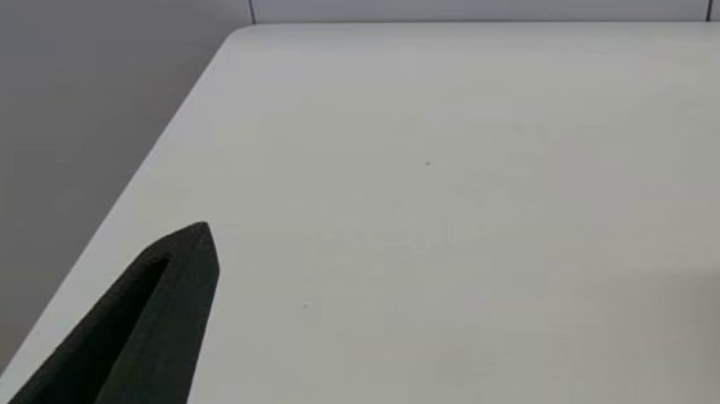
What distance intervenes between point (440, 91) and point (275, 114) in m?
0.125

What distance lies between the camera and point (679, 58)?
65.8cm

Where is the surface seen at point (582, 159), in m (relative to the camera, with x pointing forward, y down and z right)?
(0.543, -0.028, 0.148)

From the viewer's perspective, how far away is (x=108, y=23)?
0.800 meters

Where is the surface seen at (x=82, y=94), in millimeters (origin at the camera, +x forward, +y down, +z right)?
(846, -100, -259)

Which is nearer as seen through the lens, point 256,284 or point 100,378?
point 100,378

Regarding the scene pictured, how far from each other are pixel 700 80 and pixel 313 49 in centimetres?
31.7

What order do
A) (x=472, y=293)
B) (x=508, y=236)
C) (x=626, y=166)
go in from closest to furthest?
(x=472, y=293) → (x=508, y=236) → (x=626, y=166)

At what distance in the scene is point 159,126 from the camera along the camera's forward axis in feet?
2.802

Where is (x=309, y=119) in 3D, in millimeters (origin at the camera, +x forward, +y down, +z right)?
(621, -58, -34)

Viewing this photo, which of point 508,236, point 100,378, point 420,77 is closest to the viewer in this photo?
point 100,378

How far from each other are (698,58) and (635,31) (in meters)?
0.070

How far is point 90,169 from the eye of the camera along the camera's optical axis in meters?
0.899

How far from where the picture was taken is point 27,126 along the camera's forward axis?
87.7 centimetres

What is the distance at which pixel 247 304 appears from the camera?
45.2 cm

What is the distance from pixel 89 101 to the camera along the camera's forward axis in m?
0.851

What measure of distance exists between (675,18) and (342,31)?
294 mm

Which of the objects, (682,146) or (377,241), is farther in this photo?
(682,146)

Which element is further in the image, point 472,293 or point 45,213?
point 45,213

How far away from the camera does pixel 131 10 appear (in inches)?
31.02

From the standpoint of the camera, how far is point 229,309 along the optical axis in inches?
17.70

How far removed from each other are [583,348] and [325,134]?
271 millimetres

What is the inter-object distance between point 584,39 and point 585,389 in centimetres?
40.8
